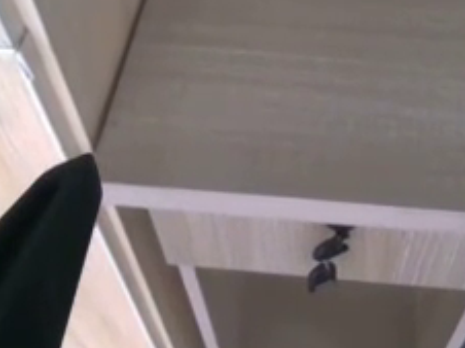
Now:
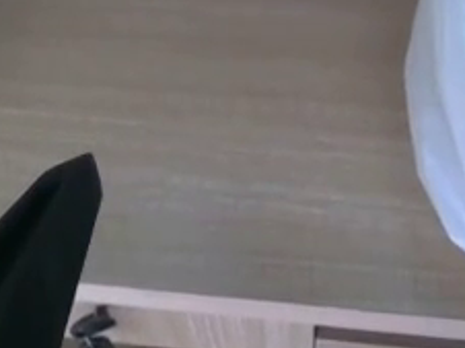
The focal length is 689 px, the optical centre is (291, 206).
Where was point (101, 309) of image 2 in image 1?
[344, 231]
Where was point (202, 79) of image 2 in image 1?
[409, 23]
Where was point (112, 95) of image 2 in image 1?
[328, 38]
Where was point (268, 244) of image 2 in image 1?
out of view
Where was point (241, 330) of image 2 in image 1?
[452, 258]
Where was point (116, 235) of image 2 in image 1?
[364, 161]
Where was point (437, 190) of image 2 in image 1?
out of view
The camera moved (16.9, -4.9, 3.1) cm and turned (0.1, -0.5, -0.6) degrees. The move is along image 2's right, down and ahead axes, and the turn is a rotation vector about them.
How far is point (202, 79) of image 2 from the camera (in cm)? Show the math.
Match in image 1: (409, 23)
Lens distortion: small
Corrected for the turn = (409, 23) rotated by (-0.1, 0.5, 0.6) degrees = (417, 25)
Shift in x = 417 - 202 = 215 px
Pixels from centre = 417 - 291 = 126 px
Depth = (focal length * move right - pixels from centre * move ahead) / shift = (689 * 16.9 - 126 * 3.1) / 215 = (11644.1 - 390.6) / 215 = 11253.5 / 215 = 52.3 cm
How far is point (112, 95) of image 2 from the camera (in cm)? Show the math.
Match in image 1: (328, 38)
Lens distortion: small
Corrected for the turn = (328, 38) rotated by (-0.1, 0.5, 0.6) degrees = (336, 40)
Shift in x = 336 - 112 = 224 px
Pixels from centre = 336 - 291 = 45 px
Depth = (focal length * move right - pixels from centre * move ahead) / shift = (689 * 16.9 - 45 * 3.1) / 224 = (11644.1 - 139.5) / 224 = 11504.6 / 224 = 51.4 cm
